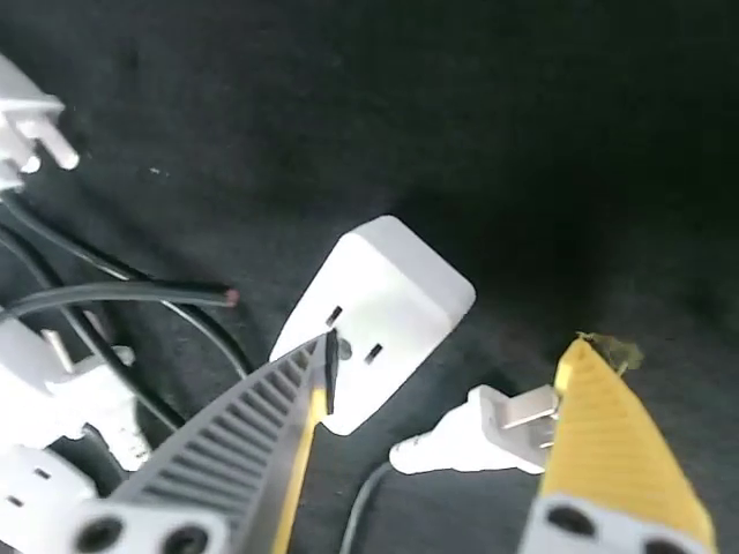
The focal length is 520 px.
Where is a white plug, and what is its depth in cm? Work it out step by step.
Position in the image: (497, 432)
Edges: (473, 389), (473, 470)
Size in the image = 470 − 389 = 81 px
Physical size ≈ 1.9 cm
Distance = focal length × physical size ÷ size in the image = 520 × 1.9 ÷ 81 = 12.2 cm
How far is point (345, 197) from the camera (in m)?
0.124
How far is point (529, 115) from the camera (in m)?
0.105
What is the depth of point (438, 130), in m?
0.112
